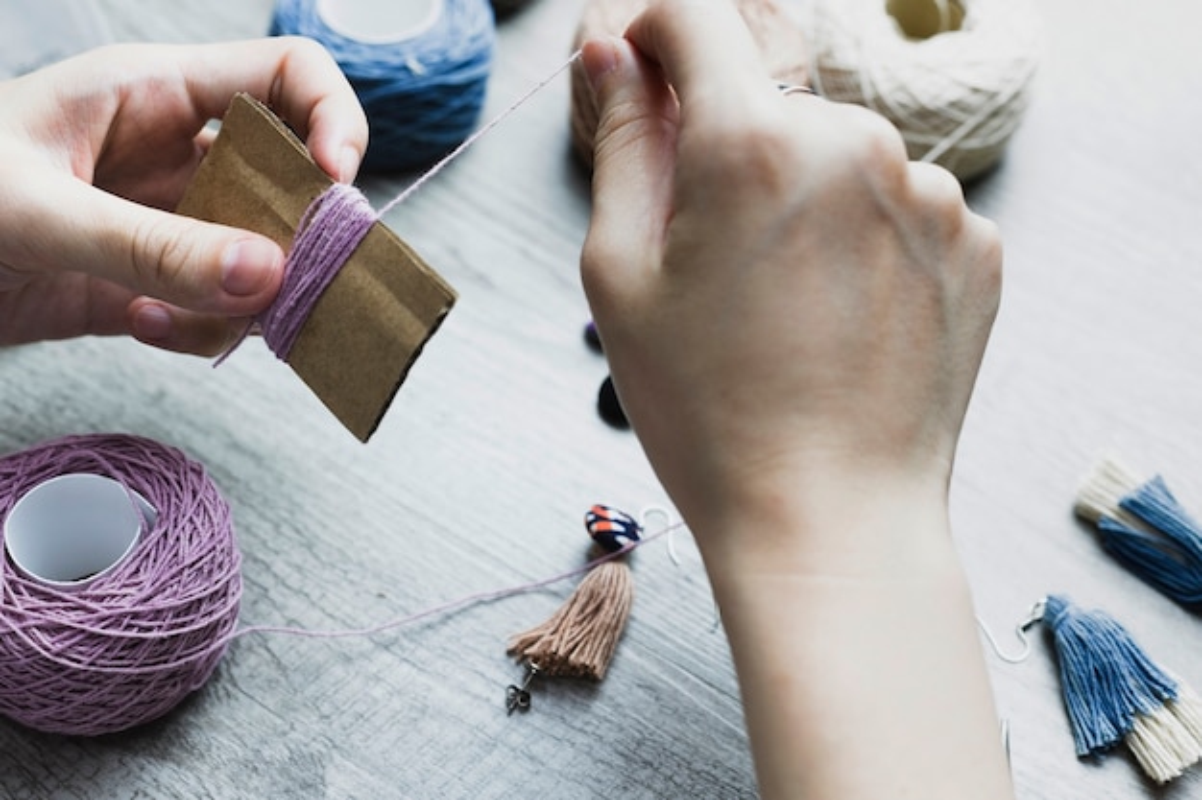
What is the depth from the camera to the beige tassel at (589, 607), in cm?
42.1
